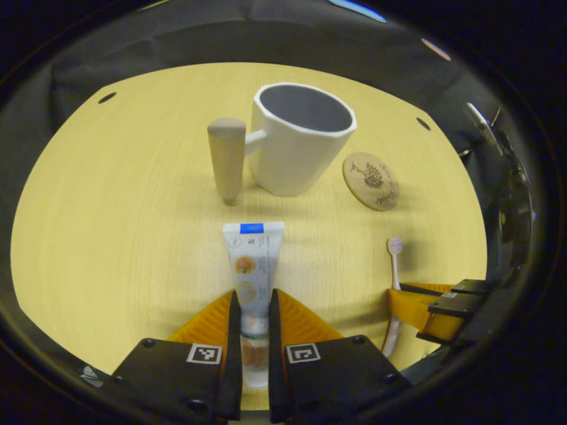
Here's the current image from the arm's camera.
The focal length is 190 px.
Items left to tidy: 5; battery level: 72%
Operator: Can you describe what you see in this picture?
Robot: A gripper is closed around a white tube, with a white mug, a round brown disc and a toothbrush held by another gripper also in view.
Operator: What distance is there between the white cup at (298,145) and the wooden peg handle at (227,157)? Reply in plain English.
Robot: Roughly 4.9cm in a straight line.
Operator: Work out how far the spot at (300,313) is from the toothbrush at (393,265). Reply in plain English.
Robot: approx 16.5cm
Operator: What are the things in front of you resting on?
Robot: A light wooden tabletop
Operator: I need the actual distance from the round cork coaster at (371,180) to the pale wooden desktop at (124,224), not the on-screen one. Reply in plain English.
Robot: roughly 32.7cm
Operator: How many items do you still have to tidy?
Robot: I still have 5 items to tidy.
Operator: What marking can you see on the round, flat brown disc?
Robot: It has a dark printed design on it that looks like a plant or a bunch of berries.
